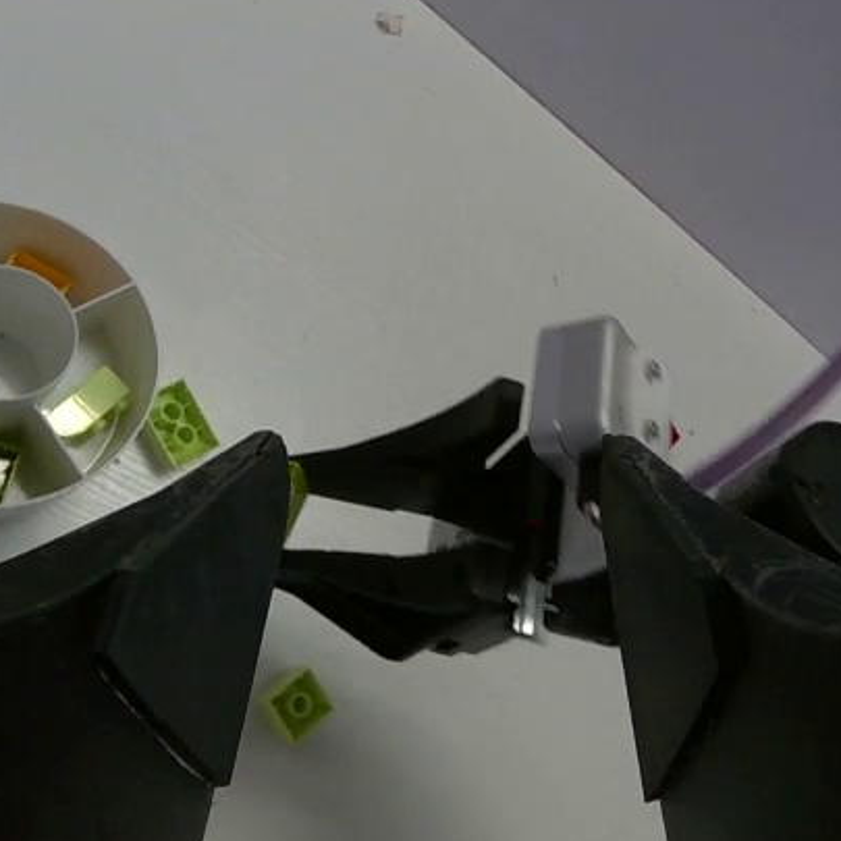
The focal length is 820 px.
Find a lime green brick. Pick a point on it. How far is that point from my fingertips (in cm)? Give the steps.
Where the fingertips would meet: pixel (441, 453), depth ~ 14.9 cm
Lime green brick: pixel (293, 704), depth ~ 48.6 cm
Ahead = object depth - fingertip depth = 48.6 - 14.9 = 33.7 cm
Right of the fingertips ~ -10.0 cm
Down from the fingertips ~ 18.9 cm
Straight-line distance = sqrt(ahead**2 + right**2 + down**2) = sqrt(33.7**2 + (-10.0)**2 + 18.9**2) = 39.9 cm
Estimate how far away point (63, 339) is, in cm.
38.2
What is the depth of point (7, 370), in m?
0.43
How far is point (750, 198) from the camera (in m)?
0.81
